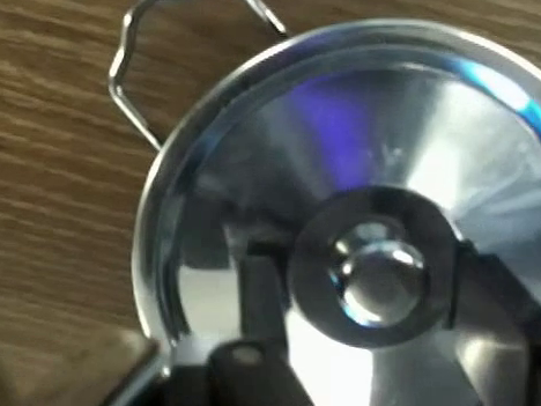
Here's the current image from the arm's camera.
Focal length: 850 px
Question: To get the small knob onto the lid, is the required image direction down or up?
Answer: up

Question: Would the robot find the small knob too wide for its fingers, which open to 30 millimeters? (Y/N)
Answer: N

Question: Does the lid need to be pushed right or left to be horizontally centred in the photo?
Answer: left

